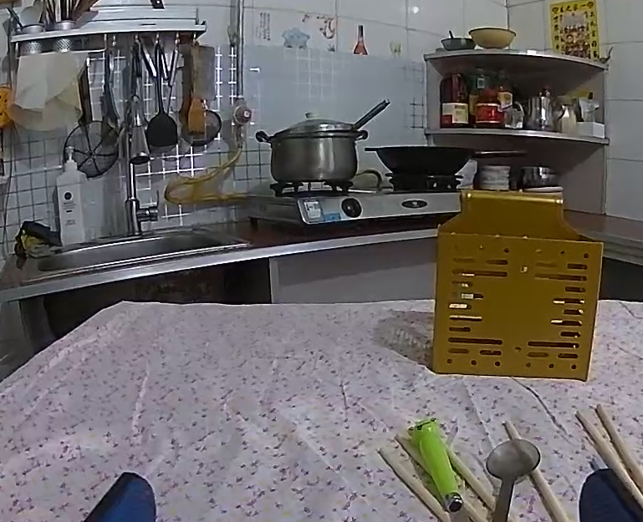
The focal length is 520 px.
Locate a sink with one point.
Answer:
[139, 247]

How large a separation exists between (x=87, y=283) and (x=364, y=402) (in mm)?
751

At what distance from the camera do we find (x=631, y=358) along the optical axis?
47.2cm

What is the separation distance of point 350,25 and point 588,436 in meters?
1.82

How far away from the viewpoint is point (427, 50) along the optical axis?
2018mm

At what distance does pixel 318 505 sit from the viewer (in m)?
0.28

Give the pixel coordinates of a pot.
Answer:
[314,151]

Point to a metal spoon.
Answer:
(508,485)

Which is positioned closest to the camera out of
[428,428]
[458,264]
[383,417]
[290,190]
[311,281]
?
[428,428]

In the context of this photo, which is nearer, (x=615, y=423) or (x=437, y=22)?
(x=615, y=423)

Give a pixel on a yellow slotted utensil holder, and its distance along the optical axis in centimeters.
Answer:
(515,301), 43.9 centimeters

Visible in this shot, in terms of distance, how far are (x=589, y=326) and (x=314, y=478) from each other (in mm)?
291

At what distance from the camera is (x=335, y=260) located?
1.31m

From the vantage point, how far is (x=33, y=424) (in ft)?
1.18

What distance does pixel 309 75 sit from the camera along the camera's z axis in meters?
1.78

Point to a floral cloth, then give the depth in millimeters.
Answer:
(239,418), 380 millimeters

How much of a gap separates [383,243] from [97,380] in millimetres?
1033

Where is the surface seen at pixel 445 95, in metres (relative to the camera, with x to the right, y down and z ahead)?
(0.497, -0.699, 2.035)

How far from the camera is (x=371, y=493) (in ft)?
0.94

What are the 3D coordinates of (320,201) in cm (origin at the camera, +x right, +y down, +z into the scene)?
(-0.3, -14.9, 129.4)

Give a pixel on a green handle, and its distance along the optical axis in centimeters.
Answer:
[436, 460], 29.8 centimeters

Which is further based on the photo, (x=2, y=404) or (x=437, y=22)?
(x=437, y=22)

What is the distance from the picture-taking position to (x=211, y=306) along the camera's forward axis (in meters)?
0.69
